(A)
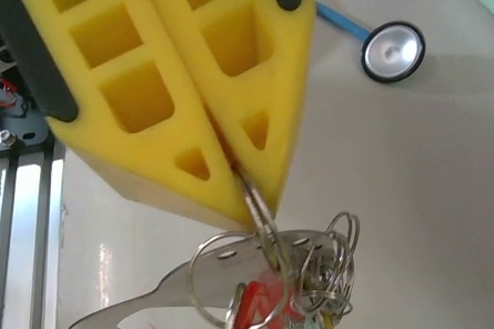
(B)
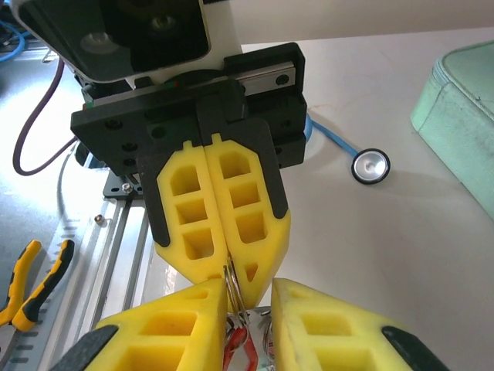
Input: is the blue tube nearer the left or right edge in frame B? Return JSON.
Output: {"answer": "left"}
